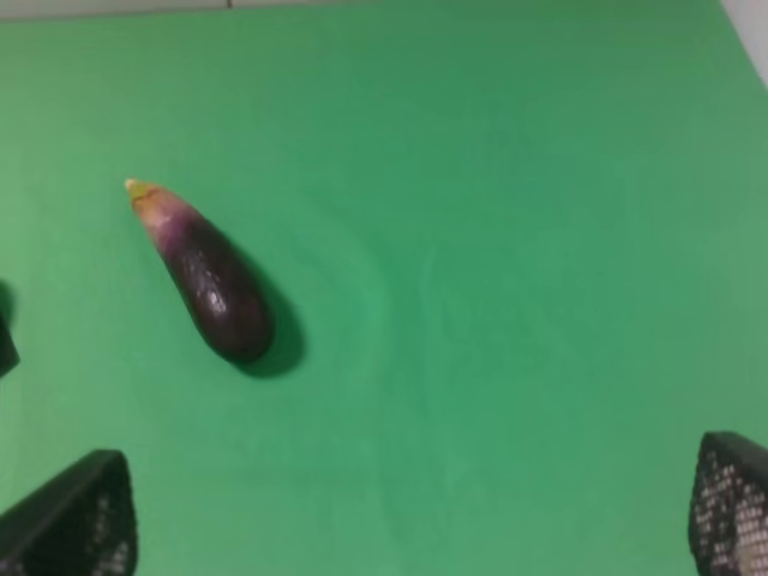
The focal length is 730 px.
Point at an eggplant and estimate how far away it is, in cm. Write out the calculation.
Pixel: (222, 294)
Opposite edges: (174, 279), (234, 247)
Size in the image = √((234 − 174)² + (279 − 247)²) = 68 px
Actual size ≈ 3.8 cm
Depth = focal length × actual size ÷ size in the image = 730 × 3.8 ÷ 68 = 40.8 cm
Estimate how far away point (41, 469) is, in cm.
39.8
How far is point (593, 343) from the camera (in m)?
0.448
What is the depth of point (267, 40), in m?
0.599
